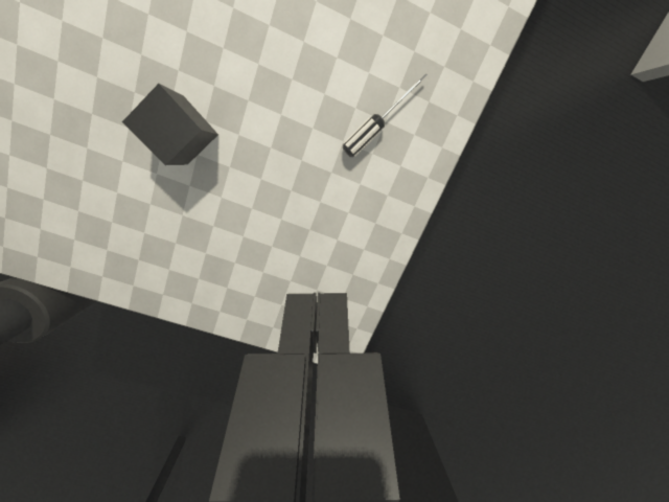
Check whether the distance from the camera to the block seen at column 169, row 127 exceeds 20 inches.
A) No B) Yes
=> A) No
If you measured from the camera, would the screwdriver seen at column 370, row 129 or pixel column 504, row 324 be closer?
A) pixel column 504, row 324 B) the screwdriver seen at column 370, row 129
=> B) the screwdriver seen at column 370, row 129
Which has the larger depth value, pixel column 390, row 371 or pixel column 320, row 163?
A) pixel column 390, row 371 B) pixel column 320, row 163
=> A) pixel column 390, row 371
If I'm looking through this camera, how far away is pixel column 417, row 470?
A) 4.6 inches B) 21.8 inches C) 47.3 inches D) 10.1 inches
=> C) 47.3 inches
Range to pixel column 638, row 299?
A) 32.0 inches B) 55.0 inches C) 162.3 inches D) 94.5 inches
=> B) 55.0 inches
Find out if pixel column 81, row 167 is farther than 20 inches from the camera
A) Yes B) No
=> B) No
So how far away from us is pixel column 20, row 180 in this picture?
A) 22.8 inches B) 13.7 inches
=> B) 13.7 inches
